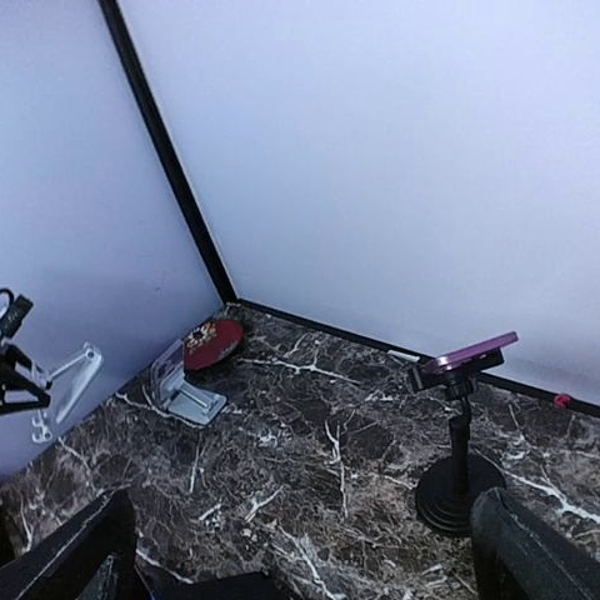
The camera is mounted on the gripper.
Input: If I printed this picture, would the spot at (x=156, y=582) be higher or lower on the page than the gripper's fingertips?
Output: lower
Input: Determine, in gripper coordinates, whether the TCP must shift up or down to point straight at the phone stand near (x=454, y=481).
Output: down
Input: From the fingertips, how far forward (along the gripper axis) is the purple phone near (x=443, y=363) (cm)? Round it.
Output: 18 cm
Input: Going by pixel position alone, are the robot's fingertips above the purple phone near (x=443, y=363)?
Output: no
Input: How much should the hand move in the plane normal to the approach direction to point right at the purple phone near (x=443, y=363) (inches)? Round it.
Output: 4 in to the right, 3 in down
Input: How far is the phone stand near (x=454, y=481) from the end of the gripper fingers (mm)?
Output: 410 mm
